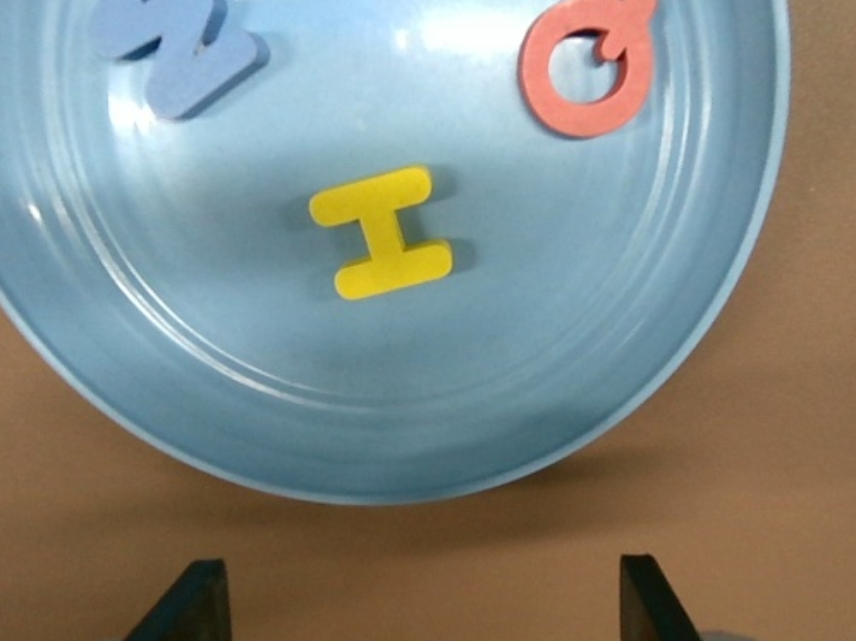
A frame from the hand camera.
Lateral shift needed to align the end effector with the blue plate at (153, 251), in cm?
Close to 7.4 cm left.
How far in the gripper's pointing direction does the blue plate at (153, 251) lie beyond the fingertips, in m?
0.025 m forward.
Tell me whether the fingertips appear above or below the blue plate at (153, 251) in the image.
The fingertips appear below the blue plate at (153, 251) in the image.
